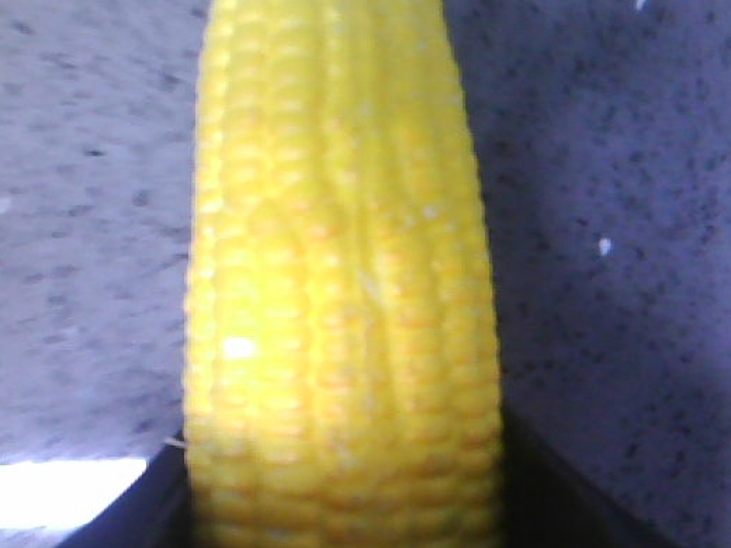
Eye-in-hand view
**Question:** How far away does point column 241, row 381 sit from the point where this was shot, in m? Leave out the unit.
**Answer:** 0.085

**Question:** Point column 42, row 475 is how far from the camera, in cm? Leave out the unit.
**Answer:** 14.6

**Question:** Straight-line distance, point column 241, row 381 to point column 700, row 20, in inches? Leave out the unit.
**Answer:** 4.9

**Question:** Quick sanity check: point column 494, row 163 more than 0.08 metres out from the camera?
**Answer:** Yes

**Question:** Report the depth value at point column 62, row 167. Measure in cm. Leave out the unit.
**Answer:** 14.7

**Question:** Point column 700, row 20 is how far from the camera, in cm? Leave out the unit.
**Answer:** 14.8

